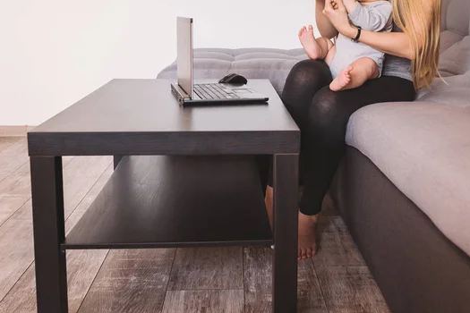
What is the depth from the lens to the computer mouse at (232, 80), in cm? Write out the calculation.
Edges: (220, 79), (246, 83)
Real size parallel to the image plane ≈ 8.6 cm
Apparent size = √((246 - 220)² + (83 - 79)²) = 26 px
Focal length ≈ 570 px
Distance = focal length × real size / apparent size = 570 × 8.6 / 26 = 188.5 cm
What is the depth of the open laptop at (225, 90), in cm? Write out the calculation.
Edges: (178, 16), (262, 104)
Real size parallel to the image plane ≈ 33.2 cm
Apparent size = √((262 - 178)² + (104 - 16)²) = 122 px
Distance = focal length × real size / apparent size = 570 × 33.2 / 122 = 155.1 cm
